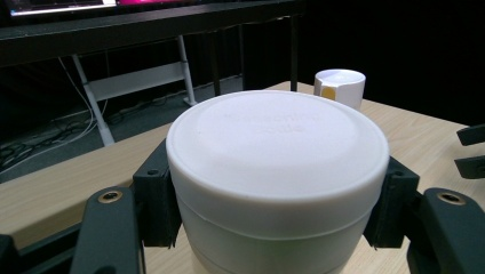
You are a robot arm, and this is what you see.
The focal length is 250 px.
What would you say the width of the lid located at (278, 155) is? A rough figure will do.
In reality, the lid located at (278, 155) is 56 mm wide.
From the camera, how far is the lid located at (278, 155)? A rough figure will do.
The lid located at (278, 155) has a depth from the camera of 65 mm.
